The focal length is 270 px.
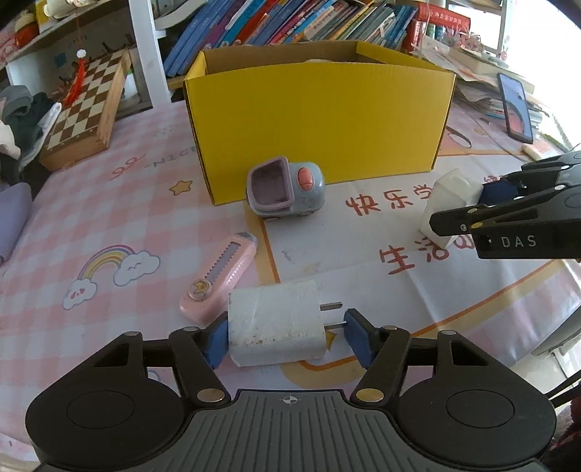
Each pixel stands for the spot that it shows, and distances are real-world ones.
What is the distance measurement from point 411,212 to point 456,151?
0.587ft

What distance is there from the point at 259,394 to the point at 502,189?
0.217 meters

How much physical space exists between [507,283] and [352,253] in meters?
0.141

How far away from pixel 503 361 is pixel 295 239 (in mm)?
185

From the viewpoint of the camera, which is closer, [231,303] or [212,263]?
[231,303]

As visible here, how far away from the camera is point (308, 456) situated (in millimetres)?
40

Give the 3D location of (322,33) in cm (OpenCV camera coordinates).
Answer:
(7.4, -51.8, 49.1)

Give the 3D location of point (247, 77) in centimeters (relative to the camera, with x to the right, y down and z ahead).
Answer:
(-3.0, -12.0, 15.8)

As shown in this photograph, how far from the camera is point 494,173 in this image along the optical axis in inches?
11.02

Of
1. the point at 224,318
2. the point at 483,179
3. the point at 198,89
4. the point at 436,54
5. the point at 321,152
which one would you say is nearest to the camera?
the point at 224,318

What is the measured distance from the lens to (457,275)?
0.182 m

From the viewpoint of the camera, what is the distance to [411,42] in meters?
0.516

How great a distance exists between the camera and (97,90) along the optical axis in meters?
0.342

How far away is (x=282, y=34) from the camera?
478 mm

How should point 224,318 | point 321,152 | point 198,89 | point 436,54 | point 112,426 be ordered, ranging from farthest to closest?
1. point 436,54
2. point 321,152
3. point 198,89
4. point 224,318
5. point 112,426

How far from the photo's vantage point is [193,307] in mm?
160

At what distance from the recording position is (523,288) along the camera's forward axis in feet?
0.553

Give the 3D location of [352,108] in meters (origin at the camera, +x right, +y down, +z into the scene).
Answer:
(0.049, -0.115, 0.194)

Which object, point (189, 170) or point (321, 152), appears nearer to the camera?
point (321, 152)

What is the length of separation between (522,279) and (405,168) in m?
0.164

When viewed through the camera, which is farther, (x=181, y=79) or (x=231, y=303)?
(x=181, y=79)

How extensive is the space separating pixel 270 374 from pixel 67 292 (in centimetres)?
19.6

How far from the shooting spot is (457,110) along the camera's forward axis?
0.433 meters
